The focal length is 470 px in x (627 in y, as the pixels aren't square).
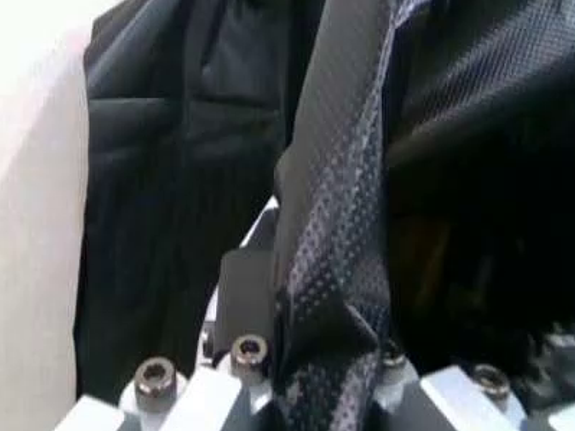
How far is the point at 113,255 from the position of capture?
0.310m

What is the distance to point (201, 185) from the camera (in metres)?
0.366

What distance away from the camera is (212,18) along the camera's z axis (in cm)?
34.3

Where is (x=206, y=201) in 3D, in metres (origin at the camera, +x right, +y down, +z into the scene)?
(-0.065, -0.008, 0.372)

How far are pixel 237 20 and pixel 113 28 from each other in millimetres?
104

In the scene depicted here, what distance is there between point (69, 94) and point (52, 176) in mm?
48

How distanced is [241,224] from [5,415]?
8.81 inches

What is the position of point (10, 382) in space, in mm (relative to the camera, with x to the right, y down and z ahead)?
(-220, 100, 350)

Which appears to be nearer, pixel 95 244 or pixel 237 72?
pixel 95 244

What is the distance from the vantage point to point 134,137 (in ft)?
0.991

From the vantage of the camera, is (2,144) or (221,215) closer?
(2,144)

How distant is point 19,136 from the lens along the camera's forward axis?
1.058 feet

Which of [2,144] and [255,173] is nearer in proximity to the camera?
[2,144]

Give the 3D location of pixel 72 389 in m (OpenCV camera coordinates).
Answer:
(-0.180, 0.110, 0.375)

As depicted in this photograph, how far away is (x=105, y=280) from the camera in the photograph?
310 millimetres

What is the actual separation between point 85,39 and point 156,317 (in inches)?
6.52

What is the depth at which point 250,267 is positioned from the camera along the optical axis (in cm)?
12.2

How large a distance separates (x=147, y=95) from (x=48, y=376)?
19.7 cm

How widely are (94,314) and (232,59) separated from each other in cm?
17.6

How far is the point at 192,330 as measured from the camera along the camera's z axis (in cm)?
38.9

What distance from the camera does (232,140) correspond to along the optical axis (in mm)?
375
